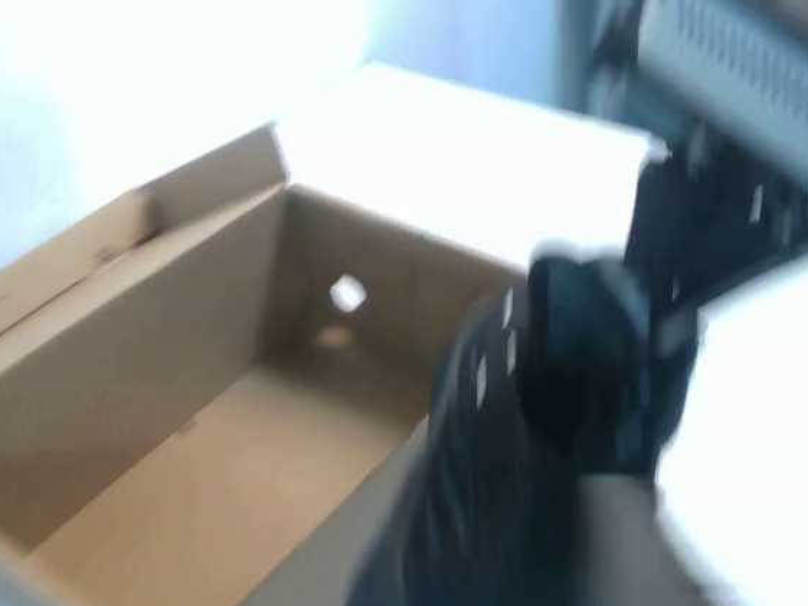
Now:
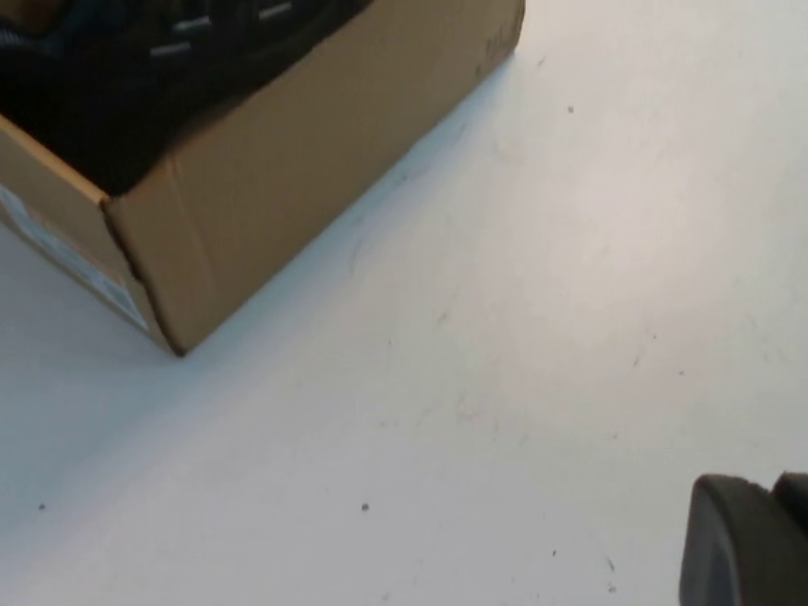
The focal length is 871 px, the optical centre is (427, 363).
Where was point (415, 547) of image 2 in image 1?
out of view
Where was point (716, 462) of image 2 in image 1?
out of view
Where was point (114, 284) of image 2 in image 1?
out of view
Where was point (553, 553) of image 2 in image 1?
out of view
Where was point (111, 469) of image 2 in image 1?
out of view
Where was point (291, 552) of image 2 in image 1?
out of view
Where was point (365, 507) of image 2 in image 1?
out of view
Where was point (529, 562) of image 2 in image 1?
out of view
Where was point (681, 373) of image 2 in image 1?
out of view
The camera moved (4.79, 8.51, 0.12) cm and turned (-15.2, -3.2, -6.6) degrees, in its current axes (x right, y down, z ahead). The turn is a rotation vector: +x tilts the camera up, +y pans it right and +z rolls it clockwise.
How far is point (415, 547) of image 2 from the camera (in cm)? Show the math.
Match in image 1: out of view, so can't triangulate
Estimated depth ≈ 43.0 cm
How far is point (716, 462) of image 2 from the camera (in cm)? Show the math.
Match in image 1: out of view, so can't triangulate
Estimated depth ≈ 44.9 cm
